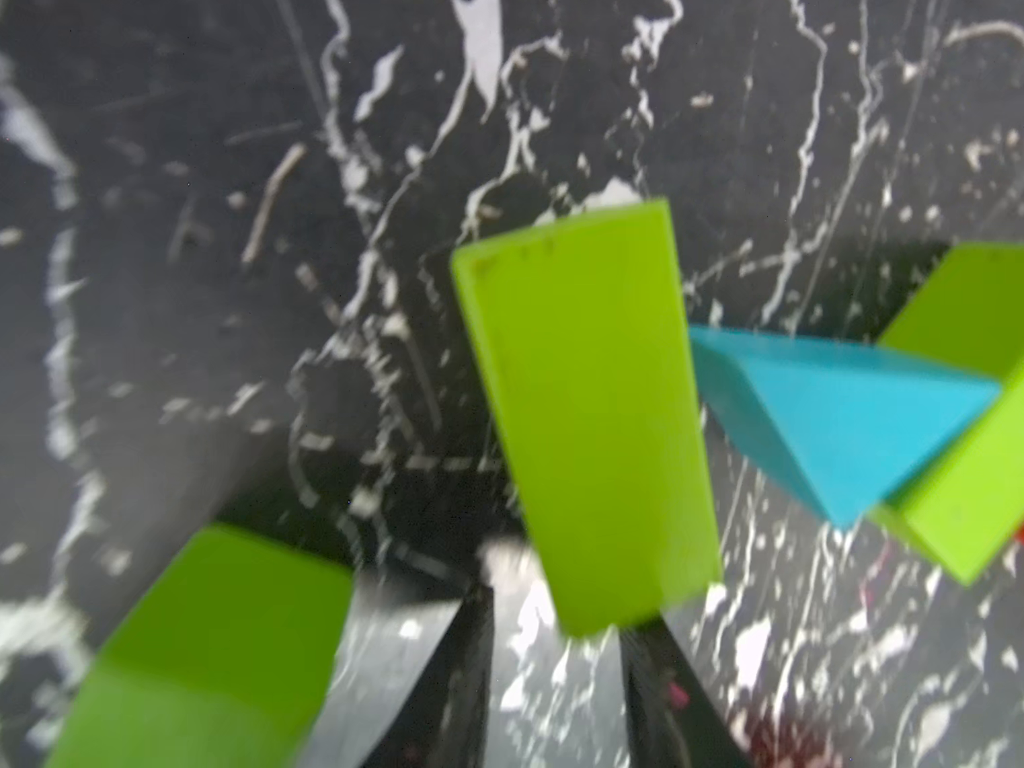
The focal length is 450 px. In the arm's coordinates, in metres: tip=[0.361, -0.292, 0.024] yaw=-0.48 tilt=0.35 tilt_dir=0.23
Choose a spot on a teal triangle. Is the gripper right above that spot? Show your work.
Teal triangle: pixel (837, 415)
Going straight down, the gripper lands at: (554, 592)
Offset right in the image ≈ 0.039 m
Offset up in the image ≈ 0.046 m
Image right, in the arm's axes = (cos(yaw), sin(yaw)) = (cos(-0.48), sin(-0.48)) = (0.887, -0.462)
Image up, in the arm's axes = (-sin(yaw), cos(yaw)) = (0.462, 0.887)
Move = offset right × image right + offset up × image up = 0.039 × (0.887, -0.462) + 0.046 × (0.462, 0.887) = (0.056, 0.023) m
New position = tip + move = (0.361, -0.292) + (0.056, 0.023) = (0.417, -0.269) m
Length of the move = √(0.056² + 0.023²) = 0.061 m
Lined up (within 0.02 m)? 0.061 ≥ 0.02, so no
